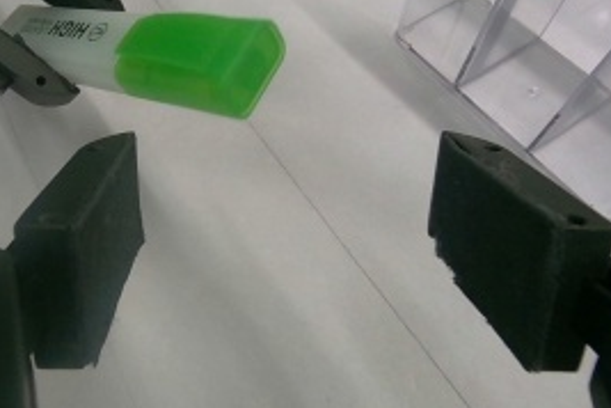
Based on this photo, what's the distance between the bright green cap at (x=202, y=65) and the highlighter at (x=152, y=53), in mm? No need to be exact.
Answer:
17 mm
How much jaw opening does the bright green cap require, in mm? No need to be exact.
Answer:
23 mm
Tell me which of the bright green cap and the organiser sits nearer to the lens.
Answer:
the bright green cap
